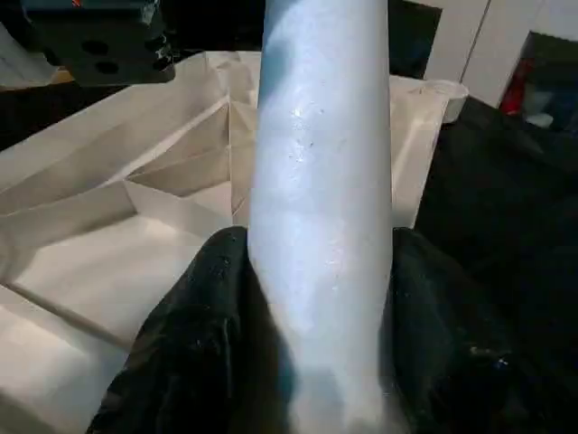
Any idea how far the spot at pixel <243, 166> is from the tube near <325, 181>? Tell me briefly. ~259 millimetres
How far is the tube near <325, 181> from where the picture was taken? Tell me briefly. 89 millimetres.
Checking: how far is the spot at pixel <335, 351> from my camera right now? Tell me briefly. 81 millimetres or so.
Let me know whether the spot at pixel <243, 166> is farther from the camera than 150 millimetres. yes
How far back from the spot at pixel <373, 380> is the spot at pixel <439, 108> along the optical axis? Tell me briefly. Around 367 millimetres, I think.
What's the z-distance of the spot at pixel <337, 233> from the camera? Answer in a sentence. I'd say 86 millimetres.
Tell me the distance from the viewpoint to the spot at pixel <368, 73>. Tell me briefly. 98 millimetres.
